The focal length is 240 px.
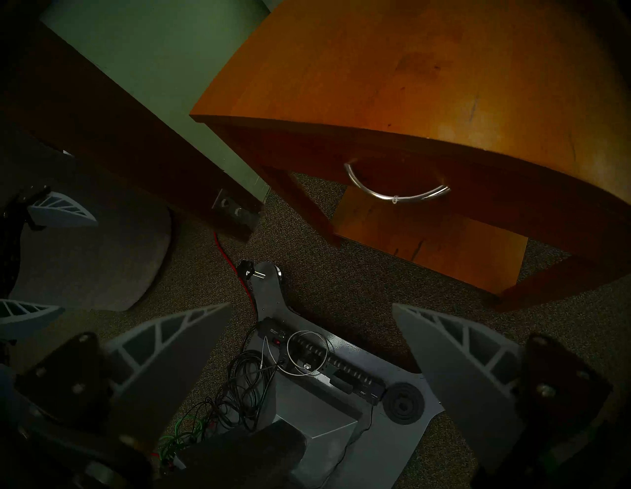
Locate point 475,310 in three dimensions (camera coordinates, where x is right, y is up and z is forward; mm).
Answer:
(451, -188, 611)

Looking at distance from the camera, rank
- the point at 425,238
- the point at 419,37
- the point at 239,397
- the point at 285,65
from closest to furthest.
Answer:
the point at 419,37, the point at 285,65, the point at 425,238, the point at 239,397

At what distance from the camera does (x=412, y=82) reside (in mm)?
185

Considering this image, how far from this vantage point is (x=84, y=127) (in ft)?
1.37

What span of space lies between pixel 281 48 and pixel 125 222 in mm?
942

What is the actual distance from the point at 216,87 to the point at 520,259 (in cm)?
72.4

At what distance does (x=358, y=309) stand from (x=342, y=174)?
0.55m

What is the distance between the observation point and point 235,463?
0.33 m

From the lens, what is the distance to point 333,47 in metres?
0.24

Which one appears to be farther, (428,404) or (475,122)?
(428,404)

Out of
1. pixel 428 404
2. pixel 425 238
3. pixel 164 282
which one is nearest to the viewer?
pixel 428 404

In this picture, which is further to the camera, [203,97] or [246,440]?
[246,440]

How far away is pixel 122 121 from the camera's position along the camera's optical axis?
486mm

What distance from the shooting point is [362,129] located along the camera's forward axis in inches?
7.46

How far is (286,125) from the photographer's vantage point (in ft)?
0.77

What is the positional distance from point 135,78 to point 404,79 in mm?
669

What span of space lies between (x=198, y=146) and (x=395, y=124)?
2.341ft

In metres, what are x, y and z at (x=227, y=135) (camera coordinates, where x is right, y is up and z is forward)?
(-0.119, 0.153, 0.330)

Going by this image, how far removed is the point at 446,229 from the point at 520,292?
9.88 inches

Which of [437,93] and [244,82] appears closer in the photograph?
[437,93]

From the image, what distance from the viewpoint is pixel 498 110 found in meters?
0.15

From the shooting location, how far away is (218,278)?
974 mm

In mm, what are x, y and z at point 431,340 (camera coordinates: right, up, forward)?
(42, -34, 79)
